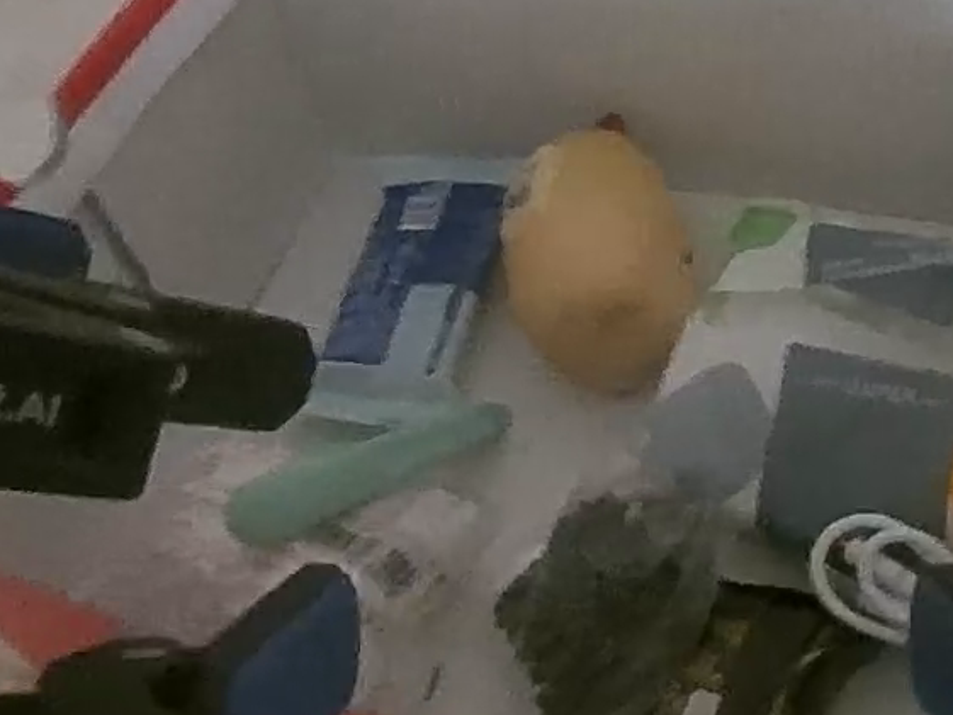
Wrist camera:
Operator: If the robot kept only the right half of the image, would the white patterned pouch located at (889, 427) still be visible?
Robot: yes
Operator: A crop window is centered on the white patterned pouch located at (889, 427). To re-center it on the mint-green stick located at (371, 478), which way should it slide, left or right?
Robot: left
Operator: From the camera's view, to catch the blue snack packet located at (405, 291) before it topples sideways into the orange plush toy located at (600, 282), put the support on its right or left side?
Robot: right
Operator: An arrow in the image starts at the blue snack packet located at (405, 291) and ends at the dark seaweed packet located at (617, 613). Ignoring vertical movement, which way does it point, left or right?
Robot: right
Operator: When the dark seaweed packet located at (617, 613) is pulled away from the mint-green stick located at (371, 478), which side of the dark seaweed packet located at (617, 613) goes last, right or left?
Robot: left
